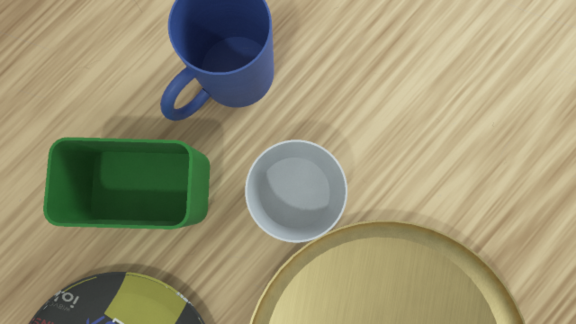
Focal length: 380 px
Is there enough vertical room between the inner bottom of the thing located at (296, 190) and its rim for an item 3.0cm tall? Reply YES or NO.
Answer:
YES
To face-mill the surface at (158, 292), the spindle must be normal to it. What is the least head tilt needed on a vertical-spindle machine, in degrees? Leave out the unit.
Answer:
27
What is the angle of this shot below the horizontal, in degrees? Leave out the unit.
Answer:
84
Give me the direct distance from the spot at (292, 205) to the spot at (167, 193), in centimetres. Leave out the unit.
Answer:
11.4
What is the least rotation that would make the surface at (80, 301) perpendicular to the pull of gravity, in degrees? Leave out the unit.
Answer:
22
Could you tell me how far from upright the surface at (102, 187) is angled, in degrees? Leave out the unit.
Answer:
90
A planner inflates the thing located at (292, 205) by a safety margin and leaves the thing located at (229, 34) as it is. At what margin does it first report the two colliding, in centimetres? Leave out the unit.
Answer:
5.2
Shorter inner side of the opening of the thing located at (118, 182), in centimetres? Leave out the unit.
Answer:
6.1
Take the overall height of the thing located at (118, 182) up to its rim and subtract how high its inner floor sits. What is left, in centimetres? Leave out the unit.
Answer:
6.4
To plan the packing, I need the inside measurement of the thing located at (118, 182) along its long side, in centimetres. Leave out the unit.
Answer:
10.3
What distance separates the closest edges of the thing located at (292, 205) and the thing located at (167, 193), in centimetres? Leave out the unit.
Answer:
4.0
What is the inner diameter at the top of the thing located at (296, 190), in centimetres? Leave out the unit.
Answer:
7.5
